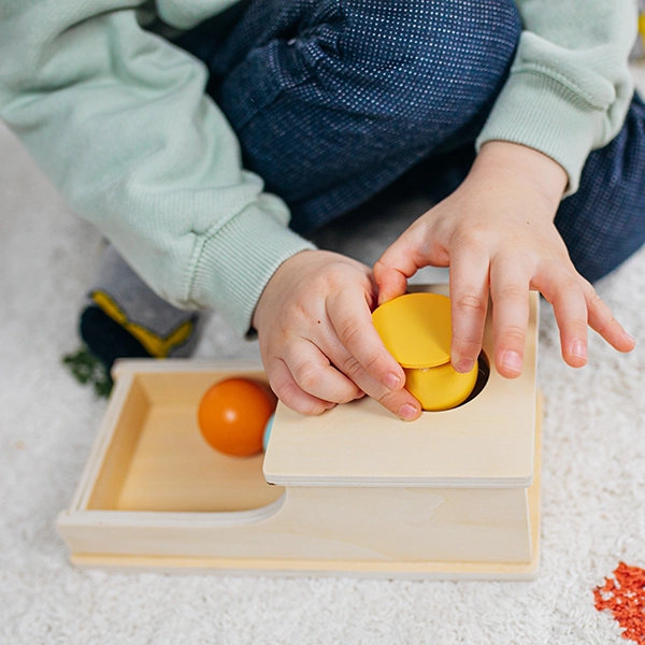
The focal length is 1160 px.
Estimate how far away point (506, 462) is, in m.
0.543
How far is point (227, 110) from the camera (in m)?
0.713
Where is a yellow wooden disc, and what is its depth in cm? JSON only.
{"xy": [416, 329], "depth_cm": 57.3}
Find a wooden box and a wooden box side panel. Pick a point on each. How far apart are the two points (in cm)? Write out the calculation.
Wooden box: pixel (312, 484), depth: about 56.3 cm
Wooden box side panel: pixel (333, 527), depth: about 59.9 cm
Gap across the image: about 2.9 cm
Depth gap = 59.9 - 56.3 = 3.6 cm
Total distance = sqrt(gap across the image^2 + depth gap^2) = sqrt(2.9^2 + 3.6^2) = 4.6 cm
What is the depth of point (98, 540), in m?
0.637
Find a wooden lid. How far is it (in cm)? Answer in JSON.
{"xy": [418, 443], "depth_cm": 55.9}
